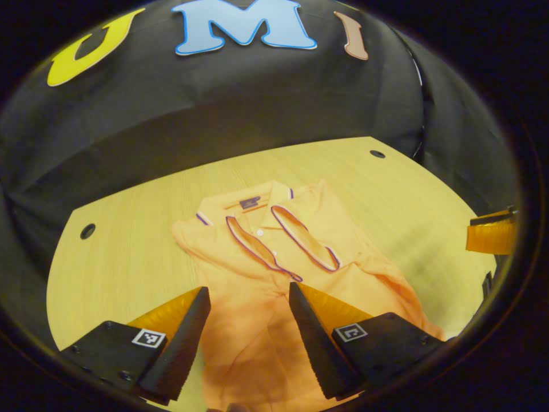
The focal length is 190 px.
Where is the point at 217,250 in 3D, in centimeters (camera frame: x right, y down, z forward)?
(-8.0, 7.3, 24.3)

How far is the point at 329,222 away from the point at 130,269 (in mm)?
346

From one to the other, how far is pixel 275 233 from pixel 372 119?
662mm

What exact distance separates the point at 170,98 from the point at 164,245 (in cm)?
39.2

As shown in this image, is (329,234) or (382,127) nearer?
(329,234)

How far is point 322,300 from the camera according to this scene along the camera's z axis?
4.38 inches

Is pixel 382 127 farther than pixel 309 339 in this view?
Yes

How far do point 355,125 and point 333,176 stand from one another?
1.135ft

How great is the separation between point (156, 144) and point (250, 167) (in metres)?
0.270

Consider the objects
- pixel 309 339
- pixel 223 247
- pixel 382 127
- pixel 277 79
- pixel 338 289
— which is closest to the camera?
pixel 309 339

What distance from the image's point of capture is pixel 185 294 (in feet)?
0.358

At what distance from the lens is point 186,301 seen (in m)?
0.099

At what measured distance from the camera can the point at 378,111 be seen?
56.4 centimetres

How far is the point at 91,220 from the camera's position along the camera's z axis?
0.300 m

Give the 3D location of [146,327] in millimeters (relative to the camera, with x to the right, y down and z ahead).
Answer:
(-64, 75, 58)

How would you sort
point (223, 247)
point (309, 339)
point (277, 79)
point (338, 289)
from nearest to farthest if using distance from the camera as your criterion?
point (309, 339)
point (338, 289)
point (223, 247)
point (277, 79)

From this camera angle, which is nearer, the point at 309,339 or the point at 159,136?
the point at 309,339

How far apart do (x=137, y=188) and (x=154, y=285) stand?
35.0 cm

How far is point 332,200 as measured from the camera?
1.056 ft

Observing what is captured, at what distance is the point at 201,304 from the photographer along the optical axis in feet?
0.345

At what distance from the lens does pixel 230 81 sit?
345mm

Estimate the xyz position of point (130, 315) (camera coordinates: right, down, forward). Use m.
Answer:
(-0.196, 0.179, 0.152)

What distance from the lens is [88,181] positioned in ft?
1.104
